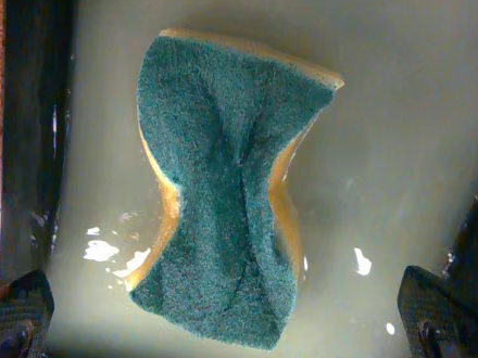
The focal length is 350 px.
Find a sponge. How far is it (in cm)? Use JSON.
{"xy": [233, 98], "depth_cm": 11.9}
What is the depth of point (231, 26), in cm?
14.3
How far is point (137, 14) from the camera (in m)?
0.145
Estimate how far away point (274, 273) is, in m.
0.133
